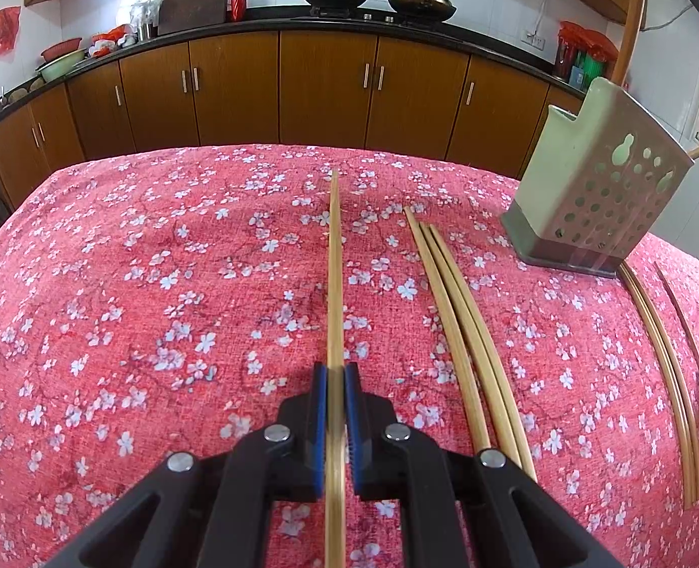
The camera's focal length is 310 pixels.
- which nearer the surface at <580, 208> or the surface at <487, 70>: surface at <580, 208>
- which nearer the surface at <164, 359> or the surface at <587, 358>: surface at <164, 359>
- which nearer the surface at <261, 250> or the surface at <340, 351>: surface at <340, 351>
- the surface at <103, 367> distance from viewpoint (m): 0.11
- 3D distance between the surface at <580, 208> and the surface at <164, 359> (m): 0.26
